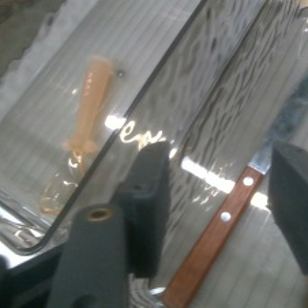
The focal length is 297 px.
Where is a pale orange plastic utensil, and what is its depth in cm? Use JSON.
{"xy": [87, 107], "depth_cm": 23.1}
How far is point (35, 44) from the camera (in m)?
0.256
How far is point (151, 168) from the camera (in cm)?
8.8
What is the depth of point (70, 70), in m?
0.265
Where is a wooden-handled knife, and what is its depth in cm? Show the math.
Pixel: (214, 237)
Edges: (237, 178), (256, 190)
Span in pixels = √((256 - 237)² + (190 - 178)²) = 22 px
Actual span ≈ 1.4 cm
Depth = focal length × actual span / span in pixels = 297 × 1.4 / 22 = 18.9 cm
